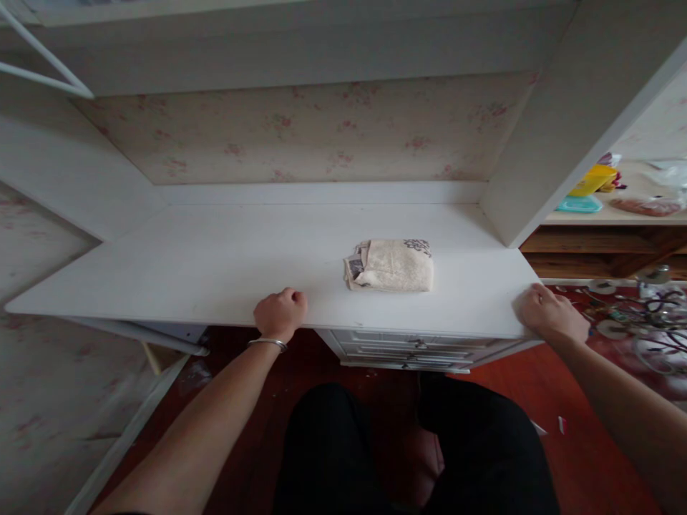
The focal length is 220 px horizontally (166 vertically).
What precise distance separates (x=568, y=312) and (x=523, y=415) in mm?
387

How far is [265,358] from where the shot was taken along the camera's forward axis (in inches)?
13.40

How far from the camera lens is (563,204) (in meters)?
0.806

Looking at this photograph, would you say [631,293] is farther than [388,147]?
Yes

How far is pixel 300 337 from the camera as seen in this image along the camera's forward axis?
1.043 meters

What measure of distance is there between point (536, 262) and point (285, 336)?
159.9cm

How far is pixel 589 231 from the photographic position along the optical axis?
99.8 centimetres

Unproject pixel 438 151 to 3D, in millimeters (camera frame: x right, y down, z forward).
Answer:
(280, -409, 621)

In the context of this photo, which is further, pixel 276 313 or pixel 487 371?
pixel 487 371

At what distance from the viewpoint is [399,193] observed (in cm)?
74.3

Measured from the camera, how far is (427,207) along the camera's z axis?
29.41 inches

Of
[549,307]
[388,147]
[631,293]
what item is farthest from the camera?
[631,293]

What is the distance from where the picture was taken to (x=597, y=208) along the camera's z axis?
803 millimetres

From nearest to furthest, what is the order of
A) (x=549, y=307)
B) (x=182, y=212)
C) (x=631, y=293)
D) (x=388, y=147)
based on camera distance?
1. (x=549, y=307)
2. (x=388, y=147)
3. (x=182, y=212)
4. (x=631, y=293)

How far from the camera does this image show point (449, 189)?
0.721 m

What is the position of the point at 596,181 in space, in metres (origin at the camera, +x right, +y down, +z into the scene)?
(0.983, -0.389, 0.778)

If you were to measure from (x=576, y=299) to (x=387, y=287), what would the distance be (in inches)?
60.20

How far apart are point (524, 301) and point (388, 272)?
0.270 m

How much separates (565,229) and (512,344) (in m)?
0.960

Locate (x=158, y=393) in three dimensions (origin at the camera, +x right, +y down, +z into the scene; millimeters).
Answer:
(-857, 840, 1109)

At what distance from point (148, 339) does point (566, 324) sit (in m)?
1.438

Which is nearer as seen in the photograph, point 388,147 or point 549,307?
point 549,307

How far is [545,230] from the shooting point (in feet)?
3.111
